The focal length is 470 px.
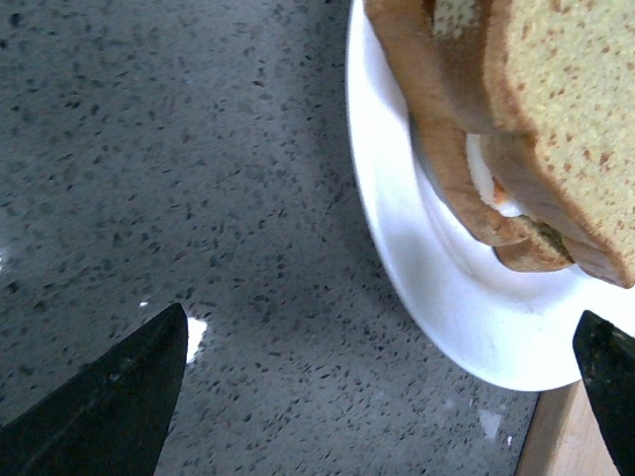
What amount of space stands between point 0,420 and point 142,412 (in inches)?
1.87

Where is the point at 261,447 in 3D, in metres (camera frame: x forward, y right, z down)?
(0.141, -0.017, 0.064)

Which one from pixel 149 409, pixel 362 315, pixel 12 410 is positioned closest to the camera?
pixel 149 409

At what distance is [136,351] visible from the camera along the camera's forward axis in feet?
0.274

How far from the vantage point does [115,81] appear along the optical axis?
0.370 ft

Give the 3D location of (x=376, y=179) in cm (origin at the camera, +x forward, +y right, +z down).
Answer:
(12.3, 1.6, -1.6)

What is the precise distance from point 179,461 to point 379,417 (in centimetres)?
7.1

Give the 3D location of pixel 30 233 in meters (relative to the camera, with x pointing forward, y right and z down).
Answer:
(0.106, -0.065, -0.001)

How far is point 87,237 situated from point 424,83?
0.303 feet

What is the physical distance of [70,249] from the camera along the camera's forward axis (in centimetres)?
11.1

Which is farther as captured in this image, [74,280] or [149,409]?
[74,280]

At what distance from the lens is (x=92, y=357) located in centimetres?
11.5

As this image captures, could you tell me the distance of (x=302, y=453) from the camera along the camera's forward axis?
14.9 cm

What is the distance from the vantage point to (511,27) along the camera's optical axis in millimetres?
88

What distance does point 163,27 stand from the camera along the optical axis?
0.385ft

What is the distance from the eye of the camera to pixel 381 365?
164 mm

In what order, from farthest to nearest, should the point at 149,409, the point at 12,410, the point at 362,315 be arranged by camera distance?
the point at 362,315, the point at 12,410, the point at 149,409

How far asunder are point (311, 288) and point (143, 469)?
73mm

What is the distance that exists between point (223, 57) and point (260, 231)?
0.049m

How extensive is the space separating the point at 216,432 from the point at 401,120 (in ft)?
0.340

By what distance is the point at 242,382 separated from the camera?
0.136 metres

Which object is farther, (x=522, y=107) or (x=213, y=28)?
(x=213, y=28)

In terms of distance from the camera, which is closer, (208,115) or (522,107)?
(522,107)
